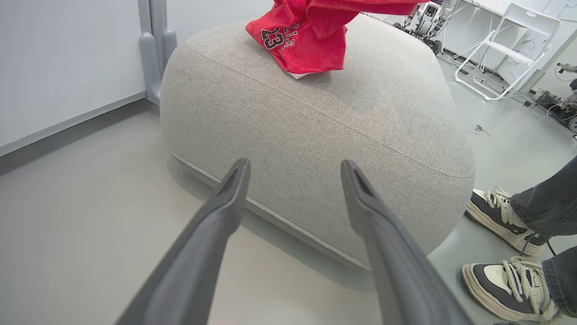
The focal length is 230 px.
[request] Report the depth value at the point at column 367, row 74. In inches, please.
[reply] 15.0 inches.
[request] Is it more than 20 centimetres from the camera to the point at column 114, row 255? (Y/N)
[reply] Y.
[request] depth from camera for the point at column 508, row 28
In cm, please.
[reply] 244.1 centimetres.
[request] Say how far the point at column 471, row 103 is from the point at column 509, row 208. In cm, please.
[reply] 154.3 centimetres.
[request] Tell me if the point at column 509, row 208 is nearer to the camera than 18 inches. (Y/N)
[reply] N.
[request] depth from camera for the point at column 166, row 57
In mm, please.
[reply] 622 millimetres.
